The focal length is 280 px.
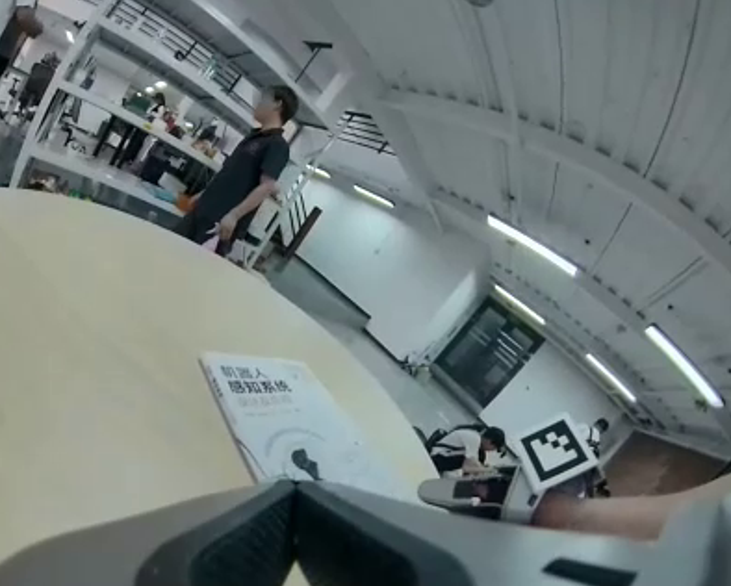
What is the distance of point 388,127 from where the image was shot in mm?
3364

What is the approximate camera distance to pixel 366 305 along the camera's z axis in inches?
211.43

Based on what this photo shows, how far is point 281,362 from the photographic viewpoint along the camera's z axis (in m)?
0.43

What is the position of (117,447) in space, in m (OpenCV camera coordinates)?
(-0.174, 0.107, 0.130)

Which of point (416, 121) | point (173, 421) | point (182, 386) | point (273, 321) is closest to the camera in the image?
point (173, 421)

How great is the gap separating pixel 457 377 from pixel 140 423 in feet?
21.20

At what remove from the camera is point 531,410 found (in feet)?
17.43

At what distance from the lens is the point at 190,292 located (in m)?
0.42

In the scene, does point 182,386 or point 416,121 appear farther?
point 416,121

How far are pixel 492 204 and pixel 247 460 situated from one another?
4.38 metres

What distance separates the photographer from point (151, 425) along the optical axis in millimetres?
167

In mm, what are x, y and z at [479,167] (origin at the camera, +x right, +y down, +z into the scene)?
(1397, -1515, 3360)

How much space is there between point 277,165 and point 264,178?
0.314 feet

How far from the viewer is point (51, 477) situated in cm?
7.7

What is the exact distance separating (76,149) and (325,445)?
2.22 metres

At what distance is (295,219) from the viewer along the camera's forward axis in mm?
5863

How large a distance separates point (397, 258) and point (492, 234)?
1654 mm

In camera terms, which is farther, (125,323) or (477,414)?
(477,414)

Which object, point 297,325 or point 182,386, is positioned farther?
point 297,325

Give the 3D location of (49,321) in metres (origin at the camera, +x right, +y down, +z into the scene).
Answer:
(-0.294, 0.013, 0.161)

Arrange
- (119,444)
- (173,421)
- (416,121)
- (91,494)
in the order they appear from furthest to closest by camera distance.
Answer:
(416,121) → (173,421) → (119,444) → (91,494)

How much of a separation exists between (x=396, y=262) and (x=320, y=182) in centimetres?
256.9

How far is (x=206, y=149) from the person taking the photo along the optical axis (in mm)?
1736
